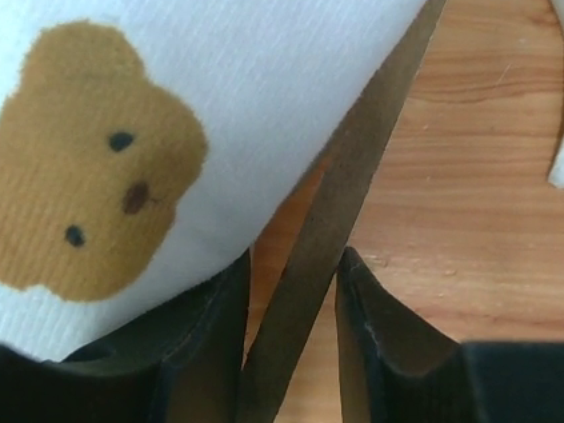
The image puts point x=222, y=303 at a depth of 0.102 metres.
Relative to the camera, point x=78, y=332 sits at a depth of 0.085 metres.
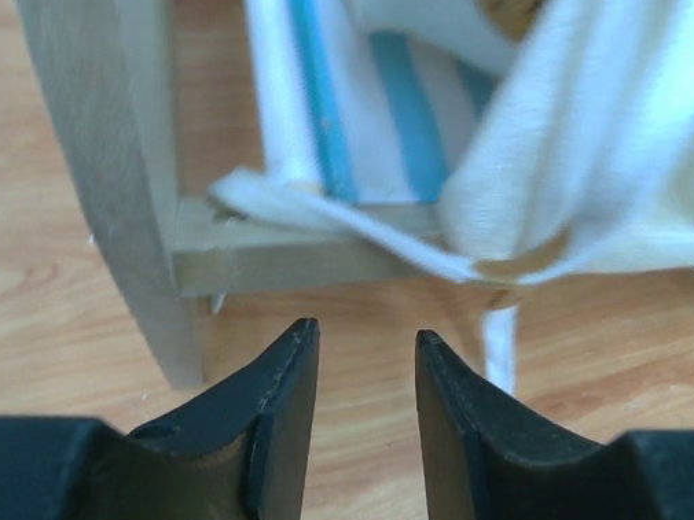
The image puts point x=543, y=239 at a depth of 0.118 metres.
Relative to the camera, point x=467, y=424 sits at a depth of 0.080 metres.
